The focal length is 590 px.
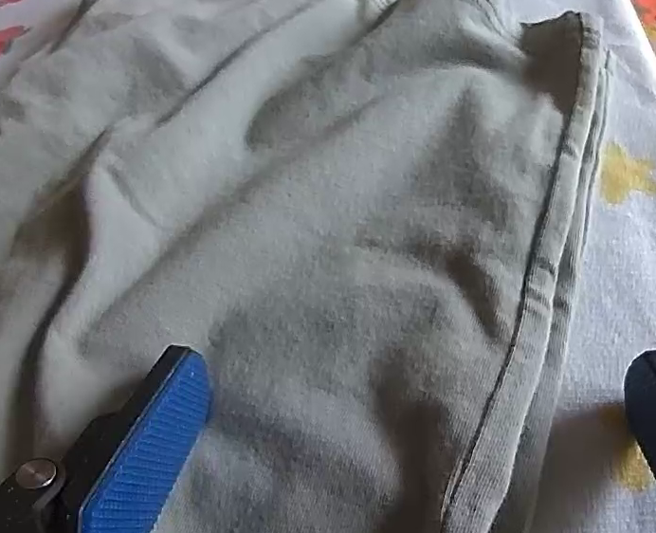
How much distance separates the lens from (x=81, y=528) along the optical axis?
0.230ft

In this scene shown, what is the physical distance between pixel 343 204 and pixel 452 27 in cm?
7.5

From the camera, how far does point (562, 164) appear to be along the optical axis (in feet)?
0.475

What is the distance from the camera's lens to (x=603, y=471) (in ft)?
0.334

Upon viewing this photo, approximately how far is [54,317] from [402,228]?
86 millimetres

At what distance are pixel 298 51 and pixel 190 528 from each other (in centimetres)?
15.3

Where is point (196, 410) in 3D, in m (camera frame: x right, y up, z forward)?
(-0.027, -0.029, 0.112)

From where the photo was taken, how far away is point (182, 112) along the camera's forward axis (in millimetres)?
166

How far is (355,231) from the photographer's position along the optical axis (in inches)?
5.71

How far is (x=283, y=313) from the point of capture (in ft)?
0.435

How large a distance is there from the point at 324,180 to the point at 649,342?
0.093 metres

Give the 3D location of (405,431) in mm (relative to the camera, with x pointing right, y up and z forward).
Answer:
(14, -31, 107)

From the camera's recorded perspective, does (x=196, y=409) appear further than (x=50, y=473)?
Yes

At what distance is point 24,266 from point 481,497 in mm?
120

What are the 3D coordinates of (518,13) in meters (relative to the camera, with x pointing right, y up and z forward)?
(0.075, 0.101, 0.210)

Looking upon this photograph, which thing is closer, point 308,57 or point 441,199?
point 441,199

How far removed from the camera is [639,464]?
101 mm

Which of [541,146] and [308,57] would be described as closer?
[541,146]

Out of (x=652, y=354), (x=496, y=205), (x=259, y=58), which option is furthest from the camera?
(x=259, y=58)

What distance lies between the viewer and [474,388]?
0.108 meters

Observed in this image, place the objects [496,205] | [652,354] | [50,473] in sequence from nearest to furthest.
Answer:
[50,473] → [652,354] → [496,205]

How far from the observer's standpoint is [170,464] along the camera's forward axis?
100 millimetres

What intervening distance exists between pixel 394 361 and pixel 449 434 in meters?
0.021
